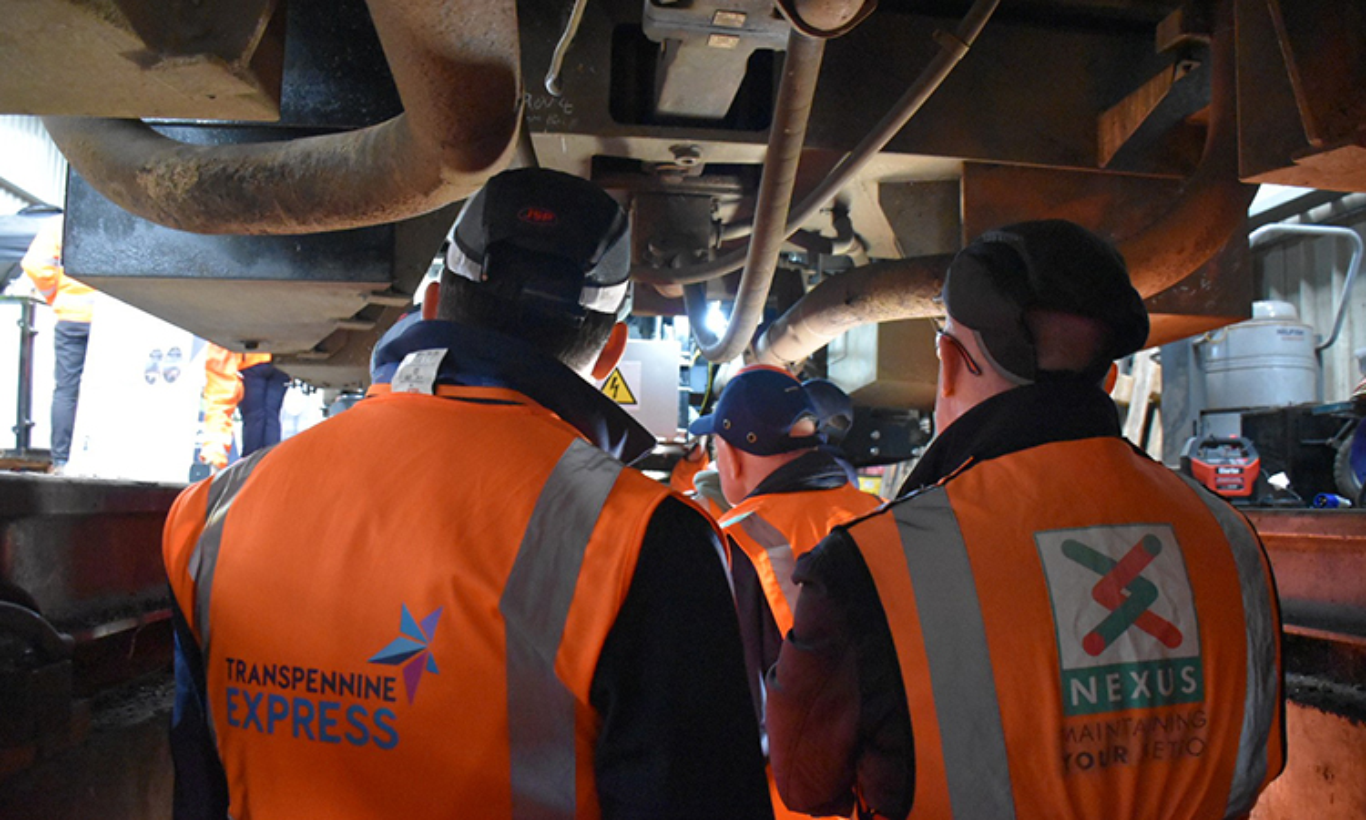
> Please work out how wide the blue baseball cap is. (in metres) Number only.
0.17
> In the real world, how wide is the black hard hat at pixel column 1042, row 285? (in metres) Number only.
0.23
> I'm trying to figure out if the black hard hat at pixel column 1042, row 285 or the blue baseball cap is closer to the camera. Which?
black hard hat
